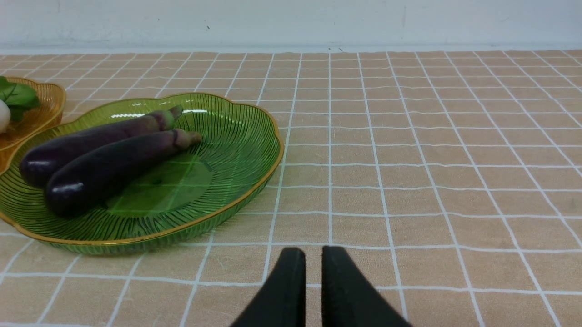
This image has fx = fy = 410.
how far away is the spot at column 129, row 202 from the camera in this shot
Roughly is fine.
37 cm from the camera.

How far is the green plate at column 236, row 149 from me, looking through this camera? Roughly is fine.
Its depth is about 43 cm.

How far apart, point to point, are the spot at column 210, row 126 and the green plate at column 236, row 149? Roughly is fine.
Looks like 4 cm.

